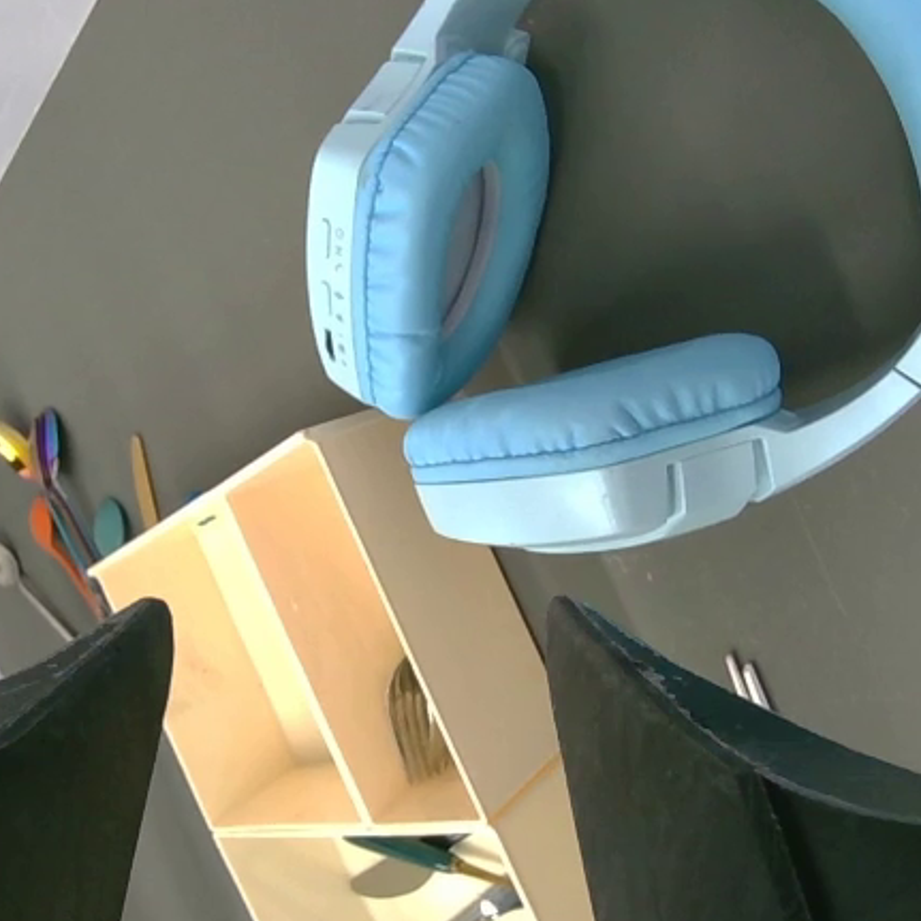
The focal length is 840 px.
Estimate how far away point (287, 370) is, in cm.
42.8
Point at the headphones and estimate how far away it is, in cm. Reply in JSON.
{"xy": [631, 449], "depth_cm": 21.6}
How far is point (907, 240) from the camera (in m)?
0.234
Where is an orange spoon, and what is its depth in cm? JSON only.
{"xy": [39, 518], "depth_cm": 65.8}
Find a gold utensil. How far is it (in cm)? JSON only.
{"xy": [417, 736], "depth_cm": 38.9}
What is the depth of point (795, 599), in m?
0.288
